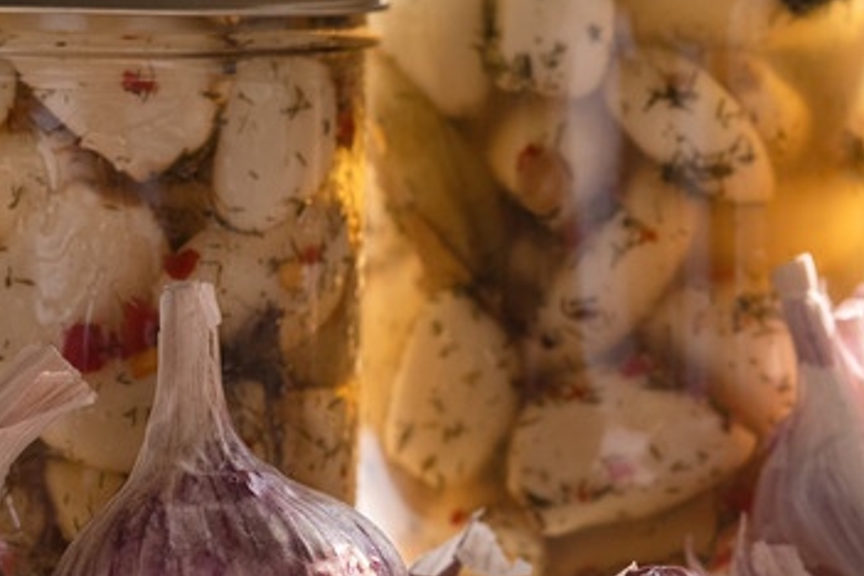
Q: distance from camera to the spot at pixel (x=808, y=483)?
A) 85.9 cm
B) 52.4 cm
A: B)
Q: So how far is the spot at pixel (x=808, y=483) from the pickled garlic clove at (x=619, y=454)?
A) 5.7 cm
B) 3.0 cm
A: B)
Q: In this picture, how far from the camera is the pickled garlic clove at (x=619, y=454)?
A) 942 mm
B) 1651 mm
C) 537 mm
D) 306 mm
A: C)
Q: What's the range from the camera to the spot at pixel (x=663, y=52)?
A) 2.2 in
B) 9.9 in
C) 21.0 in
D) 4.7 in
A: C)
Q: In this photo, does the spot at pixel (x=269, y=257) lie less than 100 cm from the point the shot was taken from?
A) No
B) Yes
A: B)
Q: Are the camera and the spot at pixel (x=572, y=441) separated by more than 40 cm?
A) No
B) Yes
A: B)
